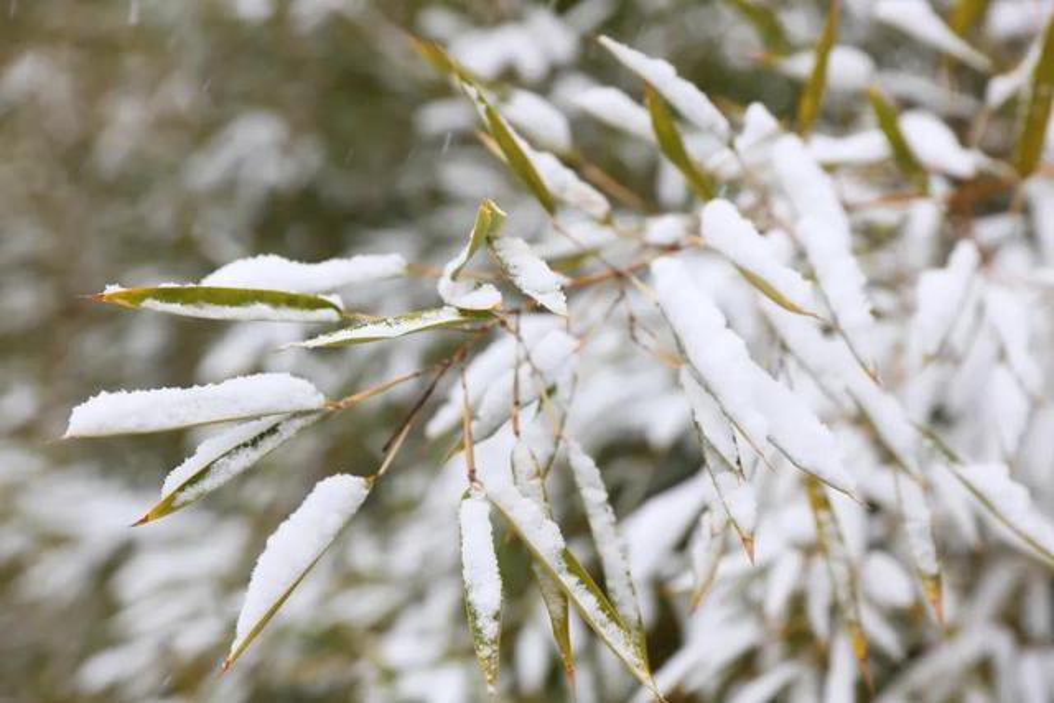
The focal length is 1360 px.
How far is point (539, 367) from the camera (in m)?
0.475
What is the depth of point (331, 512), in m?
0.408
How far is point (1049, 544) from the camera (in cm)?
48.1
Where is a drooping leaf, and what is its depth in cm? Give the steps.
Location: (226, 302)
Edge pixels: (97, 295), (341, 311)
Span in pixels = √((341 - 97)² + (311 - 295)²) = 245 px
True span ≈ 7.3 cm
Distance from the camera = focal length × true span / span in pixels = 1360 × 7.3 / 245 = 40.5 cm
